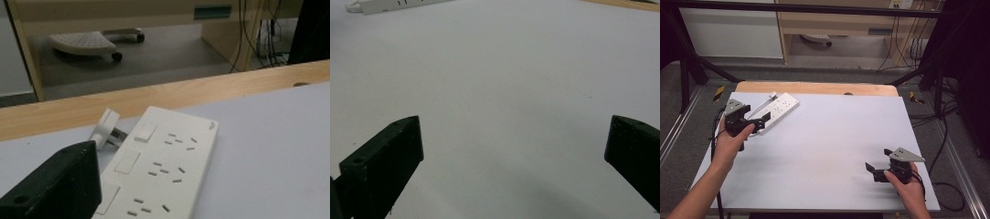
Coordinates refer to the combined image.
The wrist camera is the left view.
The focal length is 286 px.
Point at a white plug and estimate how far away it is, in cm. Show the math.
Position in the image: (107, 129)
Edges: (100, 149), (119, 118)
Size in the image = sqrt((119 - 100)**2 + (149 - 118)**2) = 36 px
Real size ~ 3.8 cm
Depth = focal length * real size / size in the image = 286 * 3.8 / 36 = 30.2 cm
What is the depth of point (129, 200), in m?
0.233
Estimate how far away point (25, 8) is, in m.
1.161
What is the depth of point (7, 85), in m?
1.290
